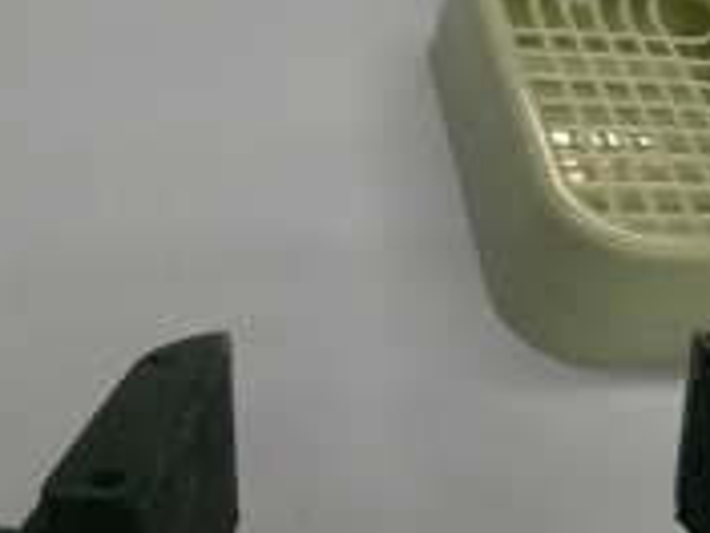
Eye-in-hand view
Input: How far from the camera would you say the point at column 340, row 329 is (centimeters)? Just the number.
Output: 17.9
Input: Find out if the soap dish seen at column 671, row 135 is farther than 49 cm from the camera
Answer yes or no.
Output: No
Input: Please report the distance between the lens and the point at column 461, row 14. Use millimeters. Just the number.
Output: 220
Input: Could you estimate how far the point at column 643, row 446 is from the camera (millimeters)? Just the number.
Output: 169
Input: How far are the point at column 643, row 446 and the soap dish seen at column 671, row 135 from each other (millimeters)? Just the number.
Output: 81
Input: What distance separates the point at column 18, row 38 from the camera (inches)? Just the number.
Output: 9.0
